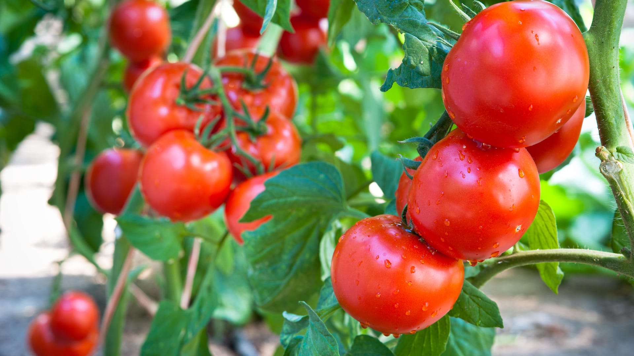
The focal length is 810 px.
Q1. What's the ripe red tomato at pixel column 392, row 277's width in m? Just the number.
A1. 0.067

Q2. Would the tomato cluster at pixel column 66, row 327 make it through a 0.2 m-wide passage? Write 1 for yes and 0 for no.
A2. 1

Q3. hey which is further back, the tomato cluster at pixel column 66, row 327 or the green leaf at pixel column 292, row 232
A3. tomato cluster

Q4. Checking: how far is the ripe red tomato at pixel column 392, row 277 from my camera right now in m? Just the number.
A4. 0.411

